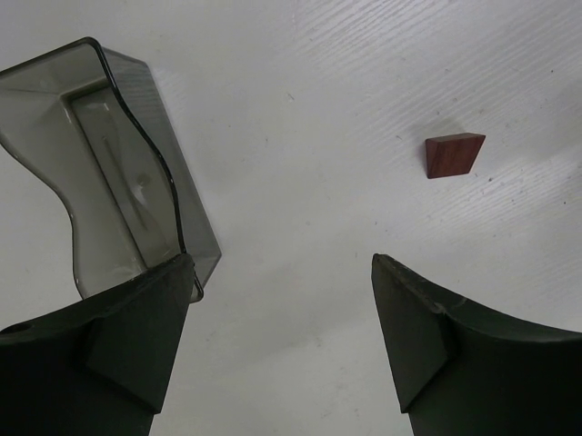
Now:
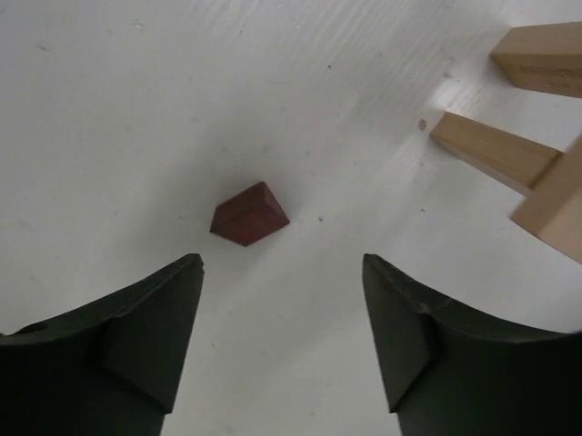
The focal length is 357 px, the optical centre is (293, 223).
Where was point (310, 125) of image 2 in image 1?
[519, 107]
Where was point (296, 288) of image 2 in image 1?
[443, 229]
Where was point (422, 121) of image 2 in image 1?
out of view
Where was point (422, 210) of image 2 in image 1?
[564, 203]
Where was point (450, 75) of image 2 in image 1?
out of view
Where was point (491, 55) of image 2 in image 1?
out of view
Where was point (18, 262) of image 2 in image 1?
[265, 122]
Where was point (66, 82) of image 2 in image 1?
[384, 13]
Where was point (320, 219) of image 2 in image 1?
[490, 179]
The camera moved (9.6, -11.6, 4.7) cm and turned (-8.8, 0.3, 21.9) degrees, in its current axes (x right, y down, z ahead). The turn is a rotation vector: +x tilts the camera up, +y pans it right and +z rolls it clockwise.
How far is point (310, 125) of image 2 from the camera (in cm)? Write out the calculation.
Same point in image 1: (519, 107)
Lens distortion: small
Without the rotation = (519, 107) rotated by (8.8, -0.3, -21.9) degrees = (460, -40)
Disparity in y = -40 − 125 = -165 px
Pixels from centre = -40 − 223 = -263 px
Depth = (focal length × move down − pixels from centre × move ahead) / disparity = (357 × (-11.6) − (-263) × 4.7) / (-165) = (-4141.2 − (-1236.1)) / (-165) = -2905.1 / (-165) = 17.6 cm
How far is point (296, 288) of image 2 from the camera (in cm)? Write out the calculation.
Same point in image 1: (443, 229)
Lens distortion: small
Without the rotation = (443, 229) rotated by (8.8, -0.3, -21.9) degrees = (425, 118)
Disparity in y = 118 − 288 = -170 px
Pixels from centre = 118 − 223 = -105 px
Depth = (focal length × move down − pixels from centre × move ahead) / disparity = (357 × (-11.6) − (-105) × 4.7) / (-170) = (-4141.2 − (-493.5)) / (-170) = -3647.7 / (-170) = 21.5 cm
